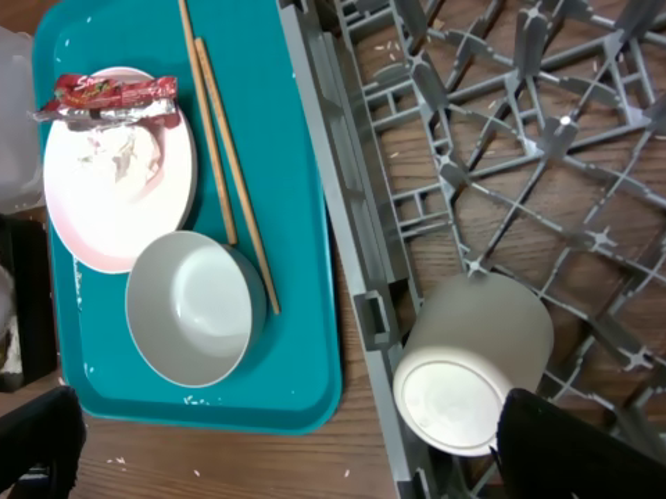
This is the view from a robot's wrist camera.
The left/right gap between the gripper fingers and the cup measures 8 cm right.
